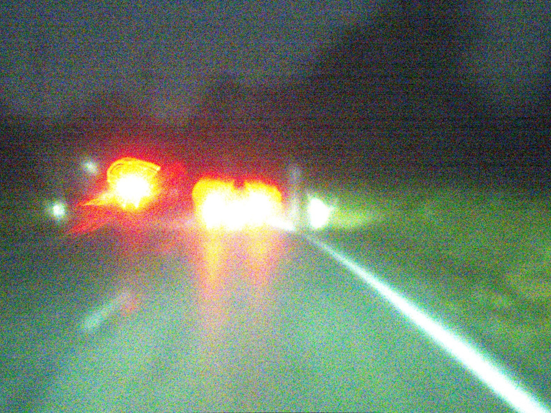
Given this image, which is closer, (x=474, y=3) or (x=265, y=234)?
(x=265, y=234)

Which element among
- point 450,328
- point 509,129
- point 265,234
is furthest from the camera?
point 509,129

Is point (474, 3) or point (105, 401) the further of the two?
point (474, 3)

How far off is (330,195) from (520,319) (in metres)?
30.0

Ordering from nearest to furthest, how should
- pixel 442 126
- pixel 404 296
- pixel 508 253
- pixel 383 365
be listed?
pixel 383 365 → pixel 404 296 → pixel 508 253 → pixel 442 126

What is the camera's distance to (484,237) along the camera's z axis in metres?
31.9

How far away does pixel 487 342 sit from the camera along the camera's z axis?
11.5m

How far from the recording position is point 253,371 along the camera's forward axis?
9.59 meters

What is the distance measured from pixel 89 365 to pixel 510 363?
3.44m

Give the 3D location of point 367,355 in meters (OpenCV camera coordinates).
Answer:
(0.83, 1.33, 10.63)

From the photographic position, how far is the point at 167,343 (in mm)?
11188

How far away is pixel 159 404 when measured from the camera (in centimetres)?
816

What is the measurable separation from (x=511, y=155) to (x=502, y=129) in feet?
13.5

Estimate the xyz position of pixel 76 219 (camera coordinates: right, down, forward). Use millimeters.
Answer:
(-7205, 451, 42744)

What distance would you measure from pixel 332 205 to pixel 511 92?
9.96 meters

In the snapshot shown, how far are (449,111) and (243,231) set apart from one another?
657 inches

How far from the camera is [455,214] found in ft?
127

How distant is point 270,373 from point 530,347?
3.23 m

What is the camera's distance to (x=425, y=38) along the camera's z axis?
1830 inches

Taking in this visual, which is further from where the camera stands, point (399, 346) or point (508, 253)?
point (508, 253)

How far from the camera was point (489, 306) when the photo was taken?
15.5 metres

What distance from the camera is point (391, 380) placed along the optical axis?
919 cm

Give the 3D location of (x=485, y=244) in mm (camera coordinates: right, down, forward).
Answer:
(5386, 982, 30228)
